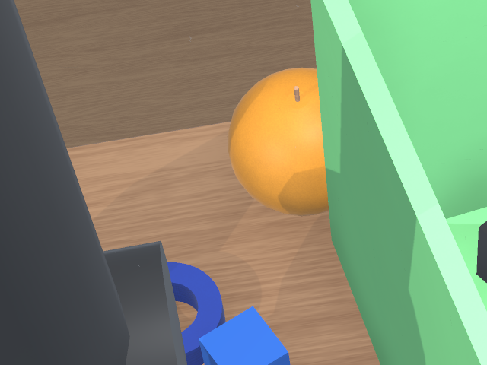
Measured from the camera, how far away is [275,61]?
2.040 meters

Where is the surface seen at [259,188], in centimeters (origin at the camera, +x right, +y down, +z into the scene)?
(0.9, 0.3, 87.3)

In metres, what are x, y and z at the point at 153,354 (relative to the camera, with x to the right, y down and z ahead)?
(-0.033, 0.064, 0.617)

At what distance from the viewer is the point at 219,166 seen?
936 millimetres

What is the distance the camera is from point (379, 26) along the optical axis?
2.470 feet

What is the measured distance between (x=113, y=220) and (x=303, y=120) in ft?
0.432

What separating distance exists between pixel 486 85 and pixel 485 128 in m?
0.035

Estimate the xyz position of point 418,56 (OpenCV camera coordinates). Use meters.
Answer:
(0.082, -0.059, 0.779)

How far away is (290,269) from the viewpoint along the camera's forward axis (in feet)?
2.930

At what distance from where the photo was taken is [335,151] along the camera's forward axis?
79.8 cm

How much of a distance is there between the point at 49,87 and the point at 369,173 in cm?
136.4

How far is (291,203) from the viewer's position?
0.874 m

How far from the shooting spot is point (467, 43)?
2.565 ft

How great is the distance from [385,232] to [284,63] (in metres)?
1.324

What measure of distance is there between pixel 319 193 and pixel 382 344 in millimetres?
90

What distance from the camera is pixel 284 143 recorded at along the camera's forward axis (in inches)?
33.75

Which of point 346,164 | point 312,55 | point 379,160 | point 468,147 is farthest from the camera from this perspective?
point 312,55

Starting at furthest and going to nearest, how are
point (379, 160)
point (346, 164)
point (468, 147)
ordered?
point (468, 147)
point (346, 164)
point (379, 160)

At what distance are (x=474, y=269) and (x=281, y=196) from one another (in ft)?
0.360

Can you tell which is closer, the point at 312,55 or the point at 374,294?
the point at 374,294

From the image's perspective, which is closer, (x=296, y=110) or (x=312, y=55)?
(x=296, y=110)

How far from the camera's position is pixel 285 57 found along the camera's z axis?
2042 millimetres

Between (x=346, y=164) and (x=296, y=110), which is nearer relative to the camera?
(x=346, y=164)
